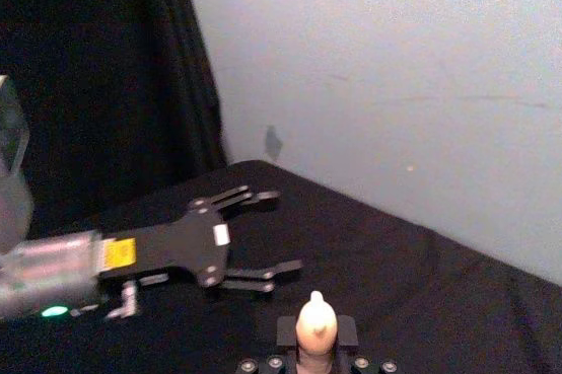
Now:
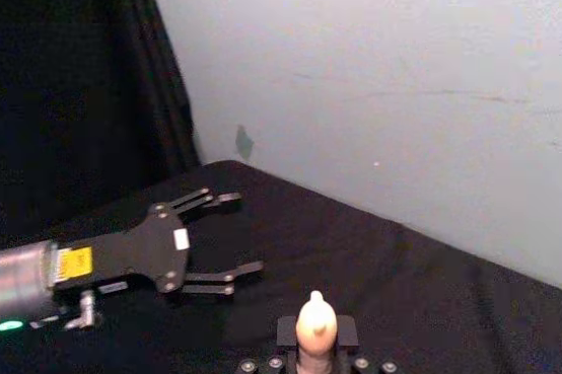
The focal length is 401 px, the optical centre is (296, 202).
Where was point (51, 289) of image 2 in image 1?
[96, 278]
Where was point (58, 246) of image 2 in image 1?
[103, 236]
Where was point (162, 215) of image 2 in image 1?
[202, 210]
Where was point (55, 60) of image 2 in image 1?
[93, 59]
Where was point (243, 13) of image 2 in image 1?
[279, 15]
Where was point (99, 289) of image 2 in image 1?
[141, 280]
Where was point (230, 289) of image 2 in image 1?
[270, 286]
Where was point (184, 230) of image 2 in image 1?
[223, 226]
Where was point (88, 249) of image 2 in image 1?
[132, 241]
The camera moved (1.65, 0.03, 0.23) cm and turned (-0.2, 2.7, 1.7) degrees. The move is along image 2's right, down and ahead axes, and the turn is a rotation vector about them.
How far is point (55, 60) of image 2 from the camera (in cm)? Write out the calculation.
In image 1: (93, 59)
Lens distortion: small
Without the rotation = (93, 59) rotated by (0.2, -2.7, -1.7) degrees = (64, 60)
Parallax in x = 64 − 55 = 9 px, too small to triangulate
Depth by eye ≈ 75.6 cm
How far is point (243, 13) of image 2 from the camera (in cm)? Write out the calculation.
In image 1: (279, 15)
Lens distortion: small
Without the rotation = (279, 15) rotated by (0.2, -2.7, -1.7) degrees = (254, 14)
Parallax in x = 254 − 243 = 11 px
Pixels from centre = 254 − 296 = -42 px
Depth = (focal length × move right − pixels from centre × move ahead) ÷ parallax = (401 × 1.65 − (-42) × 0.23) ÷ 11 = (661.65 − (-9.66)) ÷ 11 = 671.31 ÷ 11 = 61.0 cm
